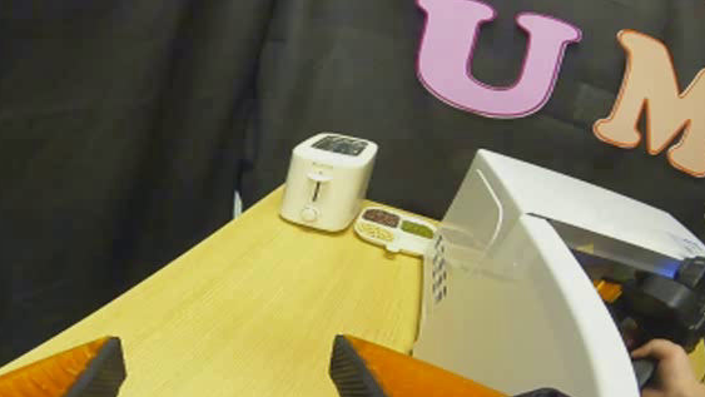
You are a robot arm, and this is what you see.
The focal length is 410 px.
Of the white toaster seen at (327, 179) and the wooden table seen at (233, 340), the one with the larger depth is the white toaster.
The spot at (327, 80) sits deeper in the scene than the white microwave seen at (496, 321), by 49 centimetres.
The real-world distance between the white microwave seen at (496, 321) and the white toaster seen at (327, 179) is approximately 38 centimetres.
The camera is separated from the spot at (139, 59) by 50 centimetres.
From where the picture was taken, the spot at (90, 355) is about 10 centimetres away.
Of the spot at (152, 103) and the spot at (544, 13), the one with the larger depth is the spot at (544, 13).
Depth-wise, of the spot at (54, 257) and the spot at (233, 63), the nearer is the spot at (54, 257).
